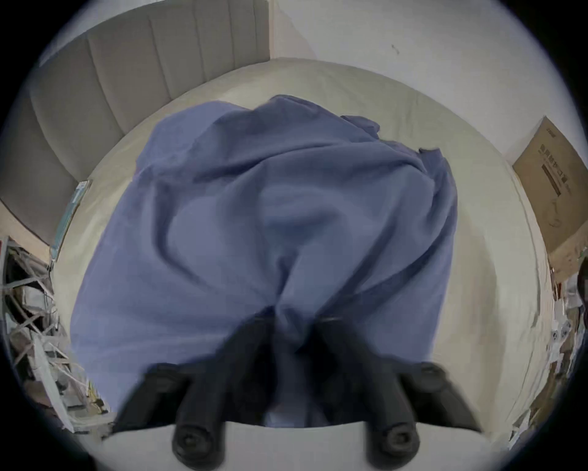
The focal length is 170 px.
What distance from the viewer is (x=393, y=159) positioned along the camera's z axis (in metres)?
0.138

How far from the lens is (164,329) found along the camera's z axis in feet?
0.341

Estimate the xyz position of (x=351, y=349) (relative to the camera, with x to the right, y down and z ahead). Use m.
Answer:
(0.025, 0.049, 0.063)

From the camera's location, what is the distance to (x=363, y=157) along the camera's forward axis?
5.32 inches

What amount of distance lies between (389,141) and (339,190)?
146 mm

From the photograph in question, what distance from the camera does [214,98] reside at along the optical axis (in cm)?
26.5

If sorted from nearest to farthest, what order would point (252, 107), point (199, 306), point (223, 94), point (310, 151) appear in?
point (199, 306)
point (310, 151)
point (252, 107)
point (223, 94)

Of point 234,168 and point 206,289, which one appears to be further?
point 234,168

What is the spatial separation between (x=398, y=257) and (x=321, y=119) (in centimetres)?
16.0

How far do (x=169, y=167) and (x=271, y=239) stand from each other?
0.423 ft

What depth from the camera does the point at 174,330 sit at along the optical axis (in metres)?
0.104

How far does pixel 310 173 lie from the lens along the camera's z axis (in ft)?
0.442

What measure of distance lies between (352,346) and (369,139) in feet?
0.638

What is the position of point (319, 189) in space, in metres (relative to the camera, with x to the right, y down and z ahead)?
(0.020, -0.037, 0.134)

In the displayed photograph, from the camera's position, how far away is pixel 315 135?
15.3cm

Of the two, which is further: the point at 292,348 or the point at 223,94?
the point at 223,94

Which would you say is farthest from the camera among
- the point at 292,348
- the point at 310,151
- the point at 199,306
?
the point at 310,151

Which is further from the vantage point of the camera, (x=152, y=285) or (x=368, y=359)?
(x=152, y=285)

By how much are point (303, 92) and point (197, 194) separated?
11.77 inches

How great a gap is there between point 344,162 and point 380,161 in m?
0.037

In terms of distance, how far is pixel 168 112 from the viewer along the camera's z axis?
0.845ft

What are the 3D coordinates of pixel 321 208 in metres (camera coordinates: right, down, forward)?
(0.019, -0.021, 0.124)

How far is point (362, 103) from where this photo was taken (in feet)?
0.854
